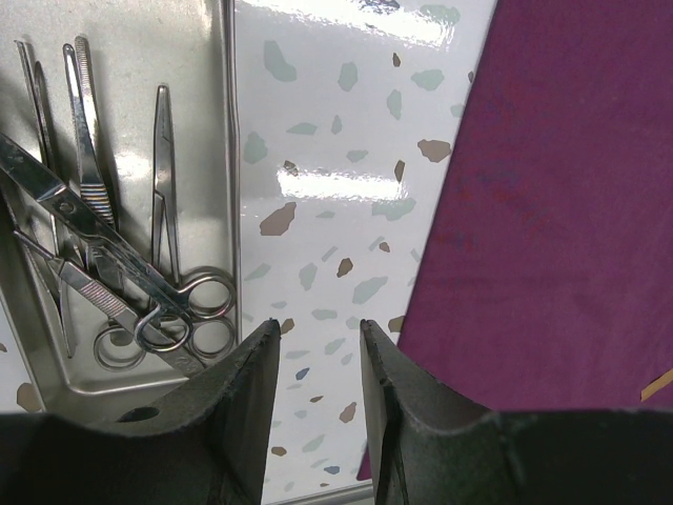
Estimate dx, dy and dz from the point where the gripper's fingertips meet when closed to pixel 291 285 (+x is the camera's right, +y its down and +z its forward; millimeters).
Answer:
(-20, -8, 74)

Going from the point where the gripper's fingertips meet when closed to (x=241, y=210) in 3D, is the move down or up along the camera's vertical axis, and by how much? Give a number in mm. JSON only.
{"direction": "up", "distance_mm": 46}

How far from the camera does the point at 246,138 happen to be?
17.8 cm

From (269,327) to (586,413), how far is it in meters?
0.109

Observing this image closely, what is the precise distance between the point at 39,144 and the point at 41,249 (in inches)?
1.67

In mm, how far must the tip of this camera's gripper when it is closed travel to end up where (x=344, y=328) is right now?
105

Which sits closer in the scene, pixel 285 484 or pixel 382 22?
pixel 382 22

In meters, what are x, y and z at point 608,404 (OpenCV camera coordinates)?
(0.278, 0.156, 0.425)

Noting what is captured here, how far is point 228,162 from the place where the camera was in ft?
0.592

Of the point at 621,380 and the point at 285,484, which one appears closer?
the point at 285,484

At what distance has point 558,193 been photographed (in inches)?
9.98

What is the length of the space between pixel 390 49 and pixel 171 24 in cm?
9.0

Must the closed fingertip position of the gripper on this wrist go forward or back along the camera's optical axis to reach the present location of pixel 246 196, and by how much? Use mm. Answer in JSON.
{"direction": "forward", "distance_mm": 42}

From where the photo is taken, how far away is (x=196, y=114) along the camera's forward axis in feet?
0.548

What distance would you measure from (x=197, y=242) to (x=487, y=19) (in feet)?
0.560

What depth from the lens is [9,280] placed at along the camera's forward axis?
166mm

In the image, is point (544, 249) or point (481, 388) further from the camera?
point (481, 388)

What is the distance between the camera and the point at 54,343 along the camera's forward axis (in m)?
0.192

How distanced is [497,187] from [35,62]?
8.63 inches

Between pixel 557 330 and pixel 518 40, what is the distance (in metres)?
0.226

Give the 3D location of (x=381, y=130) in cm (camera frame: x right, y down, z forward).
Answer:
(1.8, -6.0, 19.8)

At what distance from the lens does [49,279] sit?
178 millimetres

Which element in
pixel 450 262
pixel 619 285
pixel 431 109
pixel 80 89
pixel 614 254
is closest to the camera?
pixel 80 89

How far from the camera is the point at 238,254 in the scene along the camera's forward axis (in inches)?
7.98

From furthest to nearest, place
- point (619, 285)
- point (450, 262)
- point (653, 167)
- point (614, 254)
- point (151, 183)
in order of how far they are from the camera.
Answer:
point (619, 285) → point (614, 254) → point (653, 167) → point (450, 262) → point (151, 183)

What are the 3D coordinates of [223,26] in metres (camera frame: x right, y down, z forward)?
(-0.046, -0.088, 0.156)

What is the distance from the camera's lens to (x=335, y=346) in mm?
256
